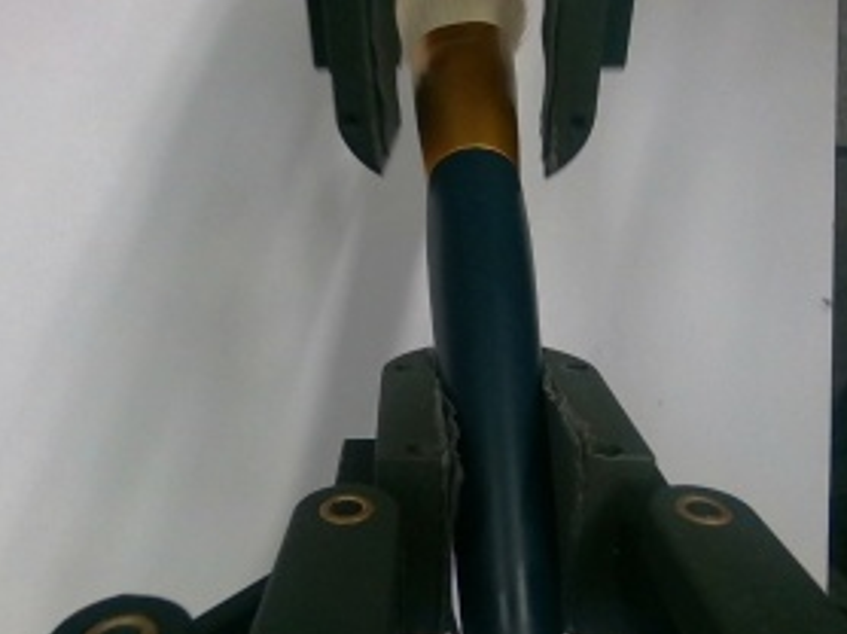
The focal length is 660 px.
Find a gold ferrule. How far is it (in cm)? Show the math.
Location: (461, 56)
Opposite edges: (415, 100), (512, 90)
Size in the image = √((512 − 415)² + (100 − 90)²) = 98 px
Physical size ≈ 1.8 cm
Depth = focal length × physical size ÷ size in the image = 660 × 1.8 ÷ 98 = 12.1 cm
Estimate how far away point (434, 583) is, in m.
0.075
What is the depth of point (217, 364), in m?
0.193
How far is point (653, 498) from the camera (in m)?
0.072
